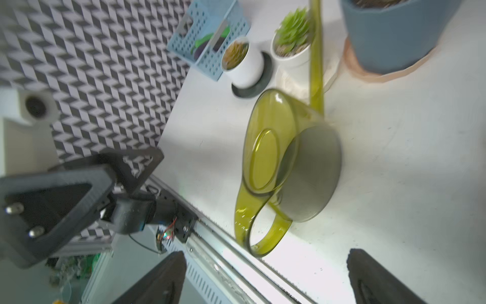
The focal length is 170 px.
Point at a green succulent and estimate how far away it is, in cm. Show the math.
Position in the image: (292, 32)
Opposite edges: (276, 30), (308, 32)
Apparent size = √((308 − 276)² + (32 − 30)²) = 32 px
Real size ≈ 5.2 cm
Depth = focal length × real size / apparent size = 170 × 5.2 / 32 = 27.6 cm
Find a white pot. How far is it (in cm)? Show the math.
Position in the image: (243, 75)
Opposite edges: (227, 75), (259, 50)
Apparent size = √((259 − 227)² + (75 − 50)²) = 41 px
Real size ≈ 9.2 cm
Depth = focal length × real size / apparent size = 170 × 9.2 / 41 = 38.1 cm
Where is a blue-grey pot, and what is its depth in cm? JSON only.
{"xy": [393, 34], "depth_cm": 19.4}
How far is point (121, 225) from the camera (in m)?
0.320
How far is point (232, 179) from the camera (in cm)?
36.1
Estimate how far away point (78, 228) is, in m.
0.148
